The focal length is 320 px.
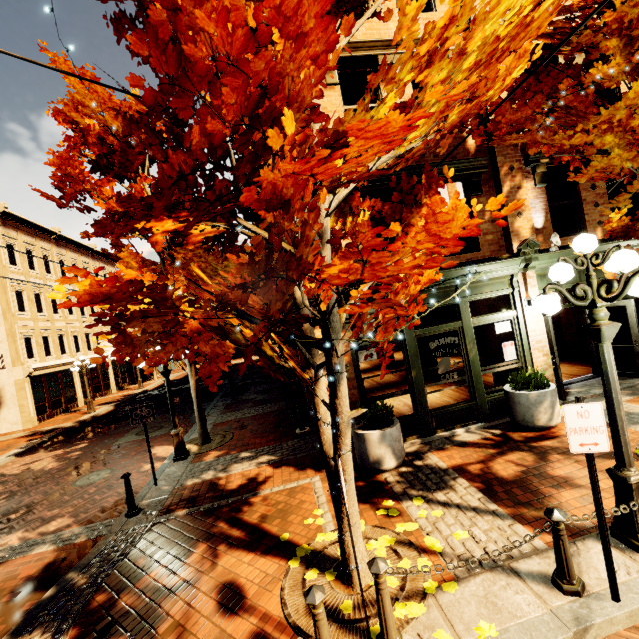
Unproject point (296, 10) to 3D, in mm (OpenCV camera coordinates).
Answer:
(-75, -1015, 1049)

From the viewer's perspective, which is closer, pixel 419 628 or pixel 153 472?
pixel 419 628

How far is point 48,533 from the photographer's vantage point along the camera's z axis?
6813 mm

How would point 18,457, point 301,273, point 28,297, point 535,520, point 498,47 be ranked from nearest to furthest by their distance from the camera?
1. point 301,273
2. point 498,47
3. point 535,520
4. point 18,457
5. point 28,297

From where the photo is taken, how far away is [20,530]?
23.5ft

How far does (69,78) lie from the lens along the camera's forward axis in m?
7.18

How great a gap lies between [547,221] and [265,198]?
9.44m

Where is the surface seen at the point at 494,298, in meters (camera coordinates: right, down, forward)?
(4.85, -0.59, 8.86)

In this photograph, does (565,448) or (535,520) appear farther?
(565,448)

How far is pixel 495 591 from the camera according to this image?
3510 mm

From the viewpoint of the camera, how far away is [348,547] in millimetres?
3888

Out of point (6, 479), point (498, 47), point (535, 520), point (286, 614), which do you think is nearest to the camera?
point (498, 47)

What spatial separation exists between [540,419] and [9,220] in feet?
95.9

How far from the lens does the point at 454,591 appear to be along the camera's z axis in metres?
3.59

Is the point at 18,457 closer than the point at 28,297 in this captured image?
Yes

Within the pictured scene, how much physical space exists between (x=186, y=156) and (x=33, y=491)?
12.3 meters

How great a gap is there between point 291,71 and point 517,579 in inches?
201

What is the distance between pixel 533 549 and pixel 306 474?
428 cm

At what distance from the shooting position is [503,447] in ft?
21.7

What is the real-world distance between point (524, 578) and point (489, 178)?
26.4 feet

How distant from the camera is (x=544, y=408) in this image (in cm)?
688

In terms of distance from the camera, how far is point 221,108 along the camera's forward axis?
1.59 metres

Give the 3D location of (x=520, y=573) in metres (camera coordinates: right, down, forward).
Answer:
(2.31, 2.91, 3.67)
